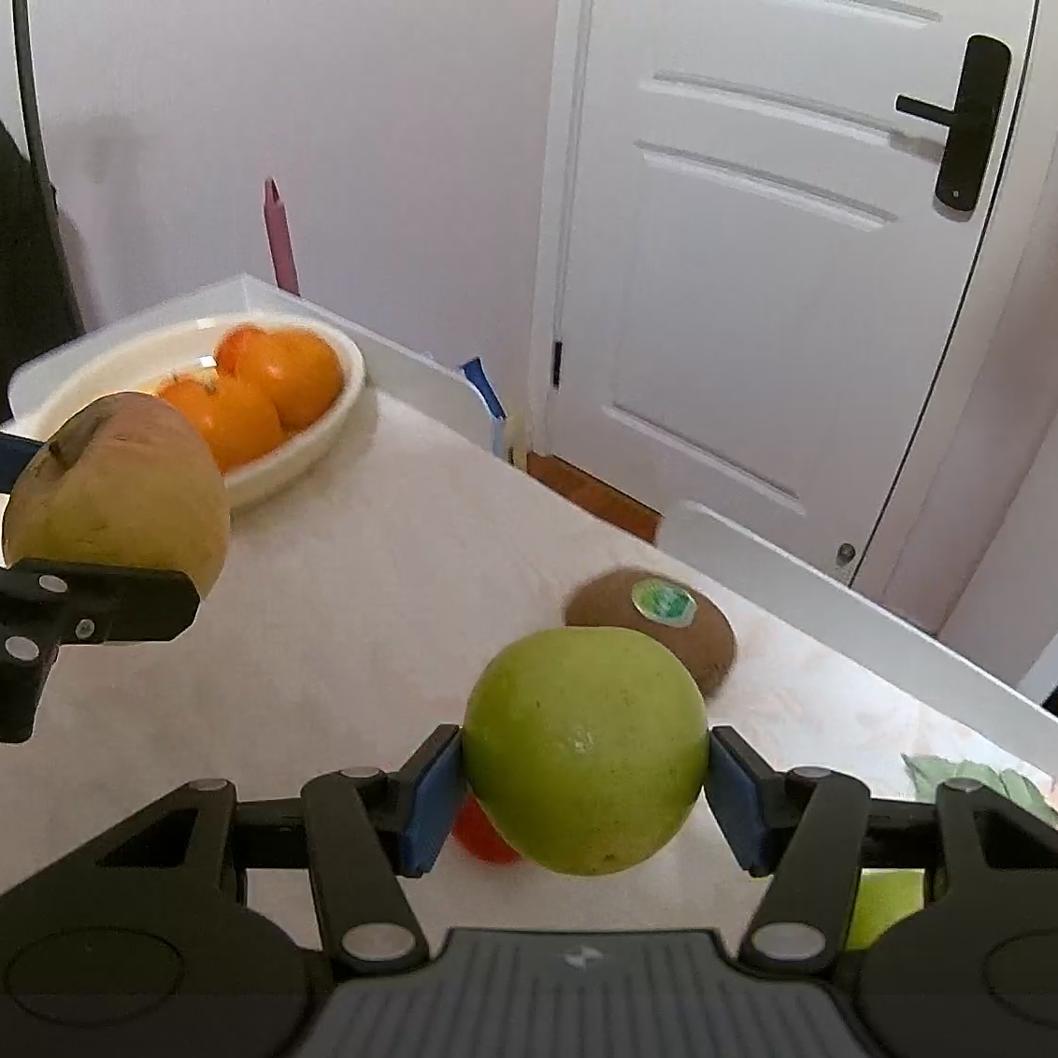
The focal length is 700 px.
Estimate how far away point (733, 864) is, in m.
0.206
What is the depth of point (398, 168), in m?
0.964
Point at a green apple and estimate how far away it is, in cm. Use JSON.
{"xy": [586, 748], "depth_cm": 11.6}
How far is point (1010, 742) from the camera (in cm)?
22.4
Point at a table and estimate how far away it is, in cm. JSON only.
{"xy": [383, 608], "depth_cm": 27.2}
